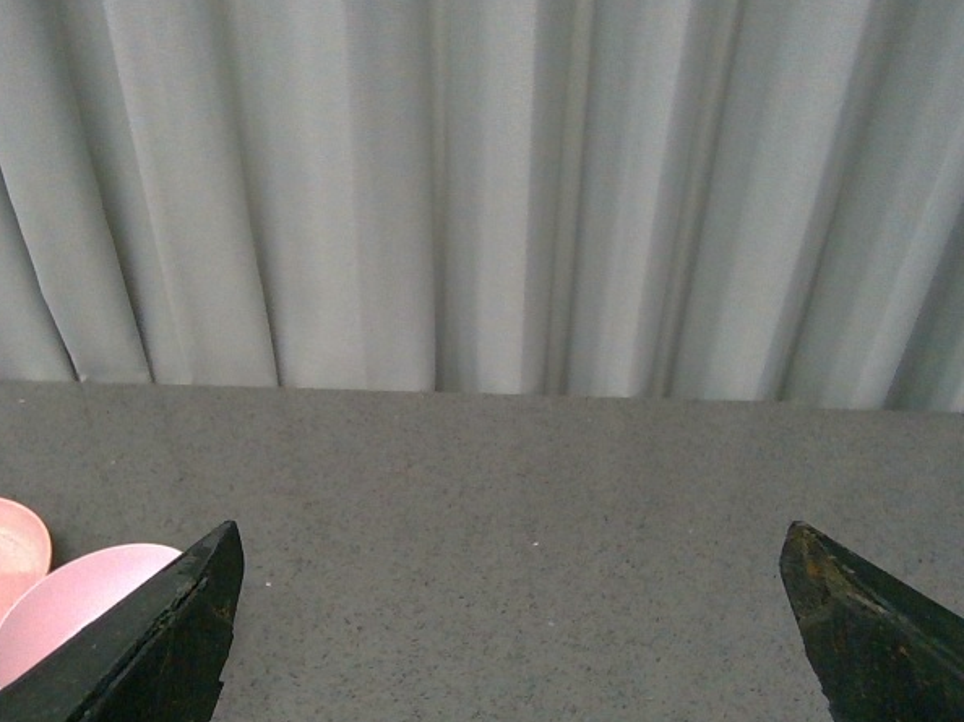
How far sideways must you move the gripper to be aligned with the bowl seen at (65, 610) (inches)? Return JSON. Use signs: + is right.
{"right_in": -10}
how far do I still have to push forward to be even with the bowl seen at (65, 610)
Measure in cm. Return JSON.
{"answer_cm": 22}
